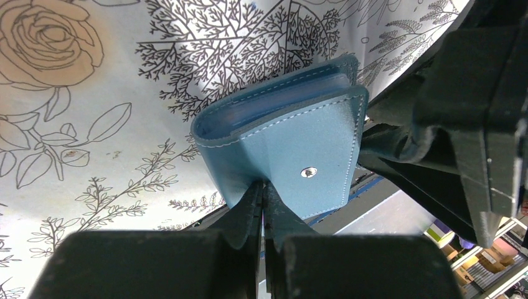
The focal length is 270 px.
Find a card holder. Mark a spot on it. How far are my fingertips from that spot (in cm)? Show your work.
Where the fingertips would meet: pixel (261, 186), depth ≈ 14.9 cm
Card holder: pixel (278, 134), depth ≈ 11.2 cm
Forward = object depth − fingertip depth = 11.2 − 14.9 = -3.7 cm
Right of the fingertips ≈ 0.7 cm
Down from the fingertips ≈ -2.6 cm
Total distance = √(forward² + right² + down²) = √((-3.7)² + 0.7² + (-2.6)²) = 4.6 cm
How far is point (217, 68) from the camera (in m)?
0.102
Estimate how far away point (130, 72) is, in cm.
8.8
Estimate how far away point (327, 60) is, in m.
0.127
